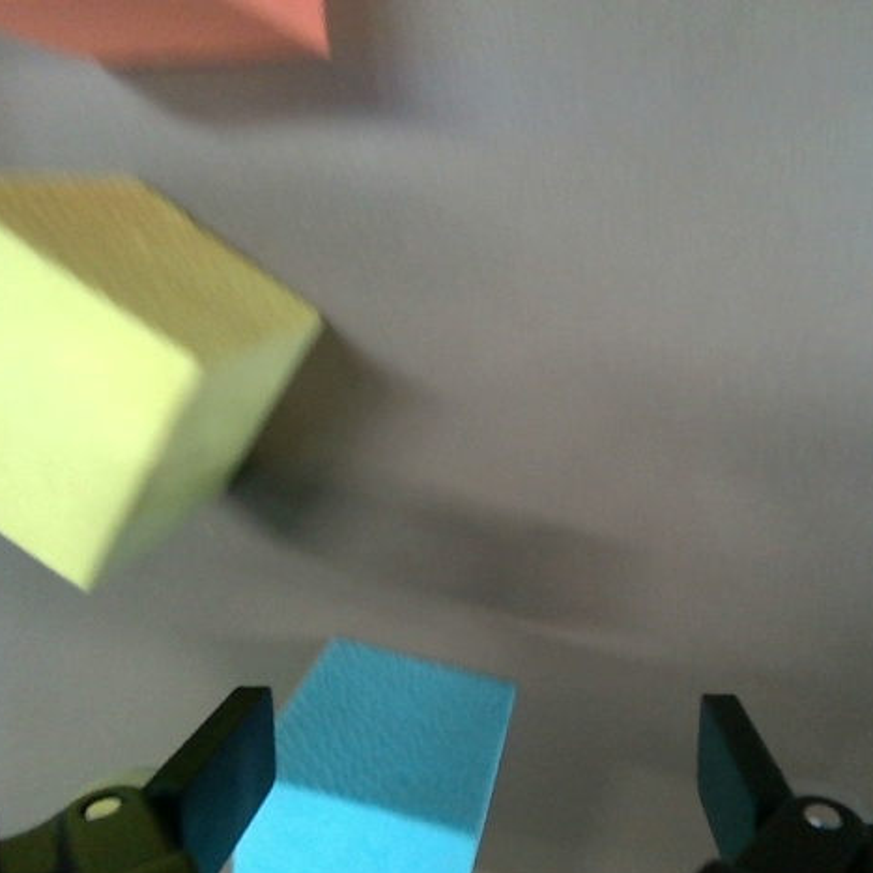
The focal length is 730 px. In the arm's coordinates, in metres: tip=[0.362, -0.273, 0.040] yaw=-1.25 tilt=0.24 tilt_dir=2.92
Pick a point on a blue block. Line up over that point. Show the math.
Blue block: at (378, 784)
Where the gripper would land: (519, 618)
Error right in the picture ≈ -0.027 m
Error up in the picture ≈ -0.016 m
Picture right, in the arm's axes = (cos(yaw), sin(yaw)) = (cos(-1.25), sin(-1.25)) = (0.315, -0.949)
Picture up, in the arm's axes = (-sin(yaw), cos(yaw)) = (0.949, 0.315)
Move = error right · picture right + error up · picture up = -0.027 · (0.315, -0.949) + (-0.016) · (0.949, 0.315) = (-0.024, 0.021) m
Goal = tip + move = (0.362, -0.273) + (-0.024, 0.021) = (0.338, -0.252) m
Length of the move = √((-0.024)² + 0.021²) = 0.032 m
Already lined up (within 0.02 m)? 0.032 ≥ 0.02, so no
